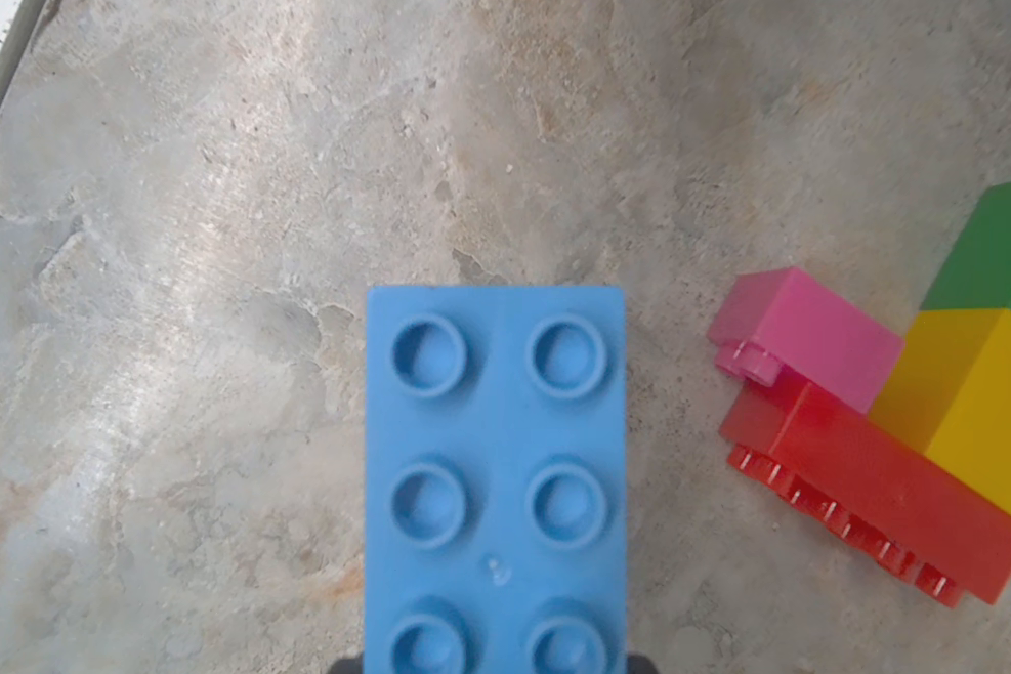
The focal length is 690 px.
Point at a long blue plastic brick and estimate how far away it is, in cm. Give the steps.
Location: (490, 366)
Opposite edges: (365, 571), (624, 573)
Size in pixels = sqrt((624 - 365)^2 + (573 - 571)^2) = 259 px
Actual size: about 3.2 cm
Distance = focal length * actual size / size in pixels = 690 * 3.2 / 259 = 8.5 cm
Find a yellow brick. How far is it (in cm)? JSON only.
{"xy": [996, 399], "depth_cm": 16.4}
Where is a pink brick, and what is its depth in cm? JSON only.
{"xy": [784, 323], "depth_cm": 16.5}
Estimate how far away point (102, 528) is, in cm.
18.4
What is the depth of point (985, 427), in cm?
16.4
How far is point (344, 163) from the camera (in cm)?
19.2
